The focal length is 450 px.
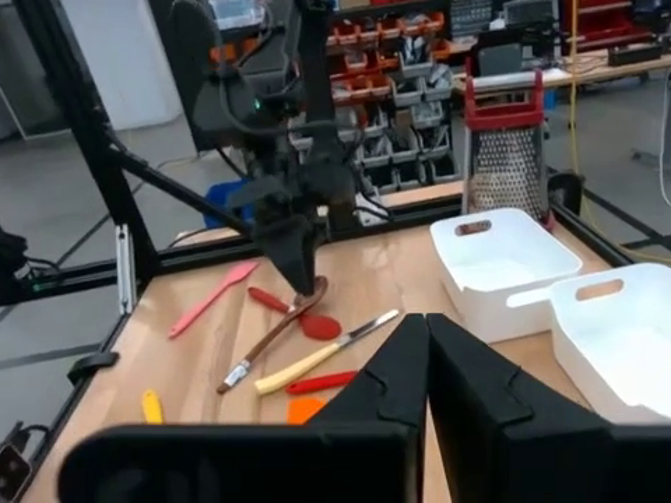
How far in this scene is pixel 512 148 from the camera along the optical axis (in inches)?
26.42

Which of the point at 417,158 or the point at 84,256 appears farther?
the point at 84,256

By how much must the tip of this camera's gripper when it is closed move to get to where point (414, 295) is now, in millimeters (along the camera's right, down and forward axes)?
(93, 44, 536)

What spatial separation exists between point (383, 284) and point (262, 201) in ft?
0.993

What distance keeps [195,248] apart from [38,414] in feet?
4.567

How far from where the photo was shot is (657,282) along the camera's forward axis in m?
0.454

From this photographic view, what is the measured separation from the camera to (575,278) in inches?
18.31

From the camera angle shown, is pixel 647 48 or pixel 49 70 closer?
pixel 49 70

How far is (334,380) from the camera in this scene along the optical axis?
51.3 centimetres

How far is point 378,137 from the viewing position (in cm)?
237.6

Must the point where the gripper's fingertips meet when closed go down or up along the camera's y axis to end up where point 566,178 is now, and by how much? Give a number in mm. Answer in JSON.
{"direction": "up", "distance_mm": 153}

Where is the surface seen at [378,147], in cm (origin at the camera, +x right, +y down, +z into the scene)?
(23.0, -55.0, 239.7)

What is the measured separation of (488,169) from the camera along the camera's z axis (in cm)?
69.7

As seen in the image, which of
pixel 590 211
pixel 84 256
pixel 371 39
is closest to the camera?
pixel 371 39

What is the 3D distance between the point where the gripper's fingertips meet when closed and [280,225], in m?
0.375

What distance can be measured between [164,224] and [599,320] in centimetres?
297.6

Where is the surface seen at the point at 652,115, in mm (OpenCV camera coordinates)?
(2781, -1201, 3726)

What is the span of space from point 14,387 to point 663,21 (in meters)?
4.119

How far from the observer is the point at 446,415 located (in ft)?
0.266

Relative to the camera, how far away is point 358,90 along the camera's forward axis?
7.453ft

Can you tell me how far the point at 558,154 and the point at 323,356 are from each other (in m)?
3.314

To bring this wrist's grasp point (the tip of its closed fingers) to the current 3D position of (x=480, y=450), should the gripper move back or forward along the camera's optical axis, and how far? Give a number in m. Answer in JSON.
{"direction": "back", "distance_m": 0.045}

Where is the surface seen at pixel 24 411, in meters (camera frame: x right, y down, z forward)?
(-1.169, 0.605, 1.817)

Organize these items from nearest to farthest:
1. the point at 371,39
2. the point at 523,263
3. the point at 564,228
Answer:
the point at 523,263 → the point at 564,228 → the point at 371,39

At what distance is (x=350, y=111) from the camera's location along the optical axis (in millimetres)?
2340

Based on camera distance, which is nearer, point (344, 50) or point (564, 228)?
point (564, 228)

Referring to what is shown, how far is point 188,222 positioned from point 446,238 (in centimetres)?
264.2
